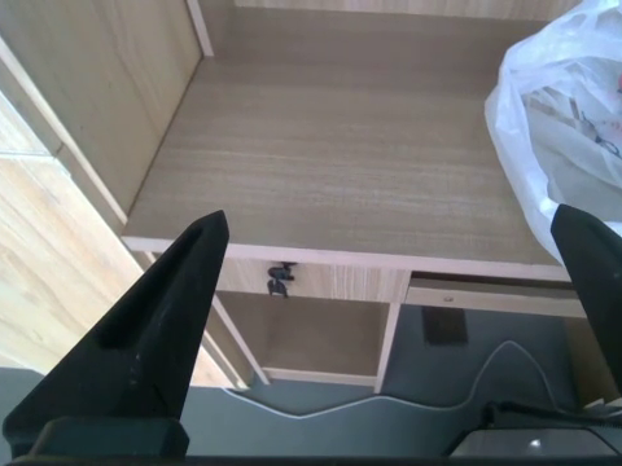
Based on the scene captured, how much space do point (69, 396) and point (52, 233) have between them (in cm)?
45.8

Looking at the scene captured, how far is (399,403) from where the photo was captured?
95.9 cm

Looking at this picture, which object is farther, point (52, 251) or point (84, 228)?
point (52, 251)

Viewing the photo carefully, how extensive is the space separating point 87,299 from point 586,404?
99.6cm

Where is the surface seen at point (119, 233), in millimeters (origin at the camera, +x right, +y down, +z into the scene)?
(-196, 1, 458)

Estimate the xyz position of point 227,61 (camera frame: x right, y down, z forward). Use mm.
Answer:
(-115, -235, 606)

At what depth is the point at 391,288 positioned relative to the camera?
0.499m

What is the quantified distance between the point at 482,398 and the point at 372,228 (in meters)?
0.724

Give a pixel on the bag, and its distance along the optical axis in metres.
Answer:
[620,143], 0.481 metres

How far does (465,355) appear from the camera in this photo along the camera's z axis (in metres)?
1.010

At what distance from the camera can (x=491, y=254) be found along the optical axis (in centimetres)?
41.0

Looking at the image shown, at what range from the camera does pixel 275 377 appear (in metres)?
1.004

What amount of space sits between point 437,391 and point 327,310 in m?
0.316

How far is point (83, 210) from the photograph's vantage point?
42.6 centimetres

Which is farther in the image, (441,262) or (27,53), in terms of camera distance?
(441,262)

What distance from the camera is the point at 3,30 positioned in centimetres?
30.5

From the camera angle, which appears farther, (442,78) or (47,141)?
(442,78)

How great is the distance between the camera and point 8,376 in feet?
3.597
